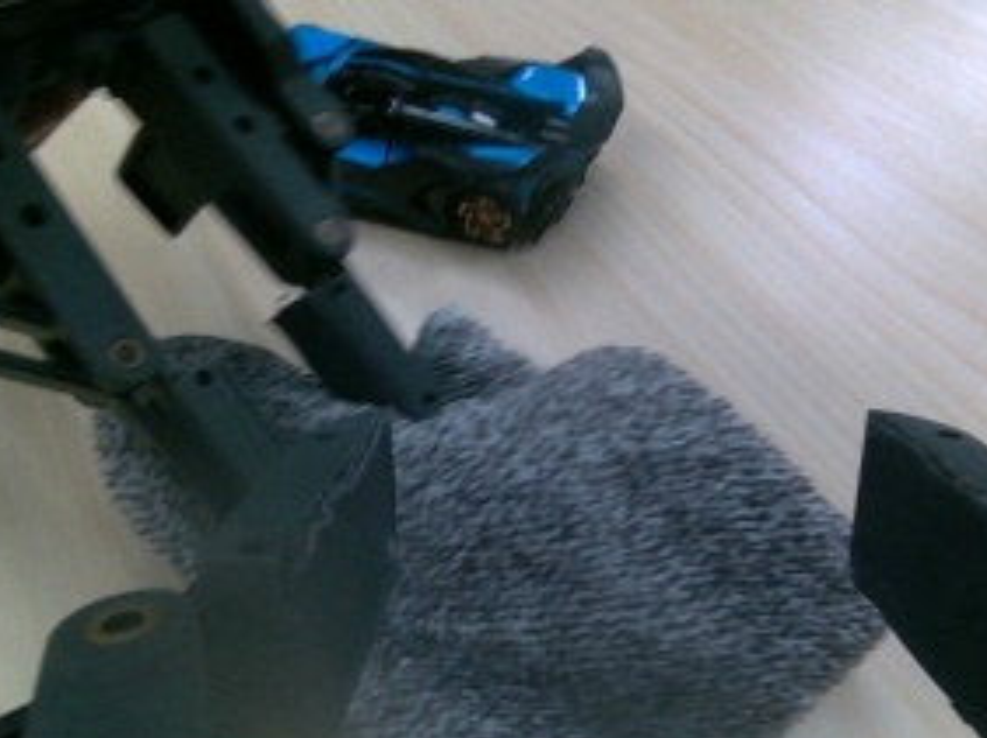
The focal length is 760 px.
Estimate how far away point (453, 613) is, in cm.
13.3
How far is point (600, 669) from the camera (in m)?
0.130
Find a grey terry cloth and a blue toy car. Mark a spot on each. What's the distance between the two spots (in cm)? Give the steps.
Grey terry cloth: at (628, 620), depth ≈ 12.8 cm
Blue toy car: at (484, 131), depth ≈ 22.7 cm
Difference in the image plane ≈ 12.5 cm
Depth difference = 22.7 - 12.8 = 9.9 cm
Total distance = √(difference in the image plane² + depth difference²) = √(12.5² + 9.9²) = 15.9 cm
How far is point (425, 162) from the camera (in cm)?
22.4
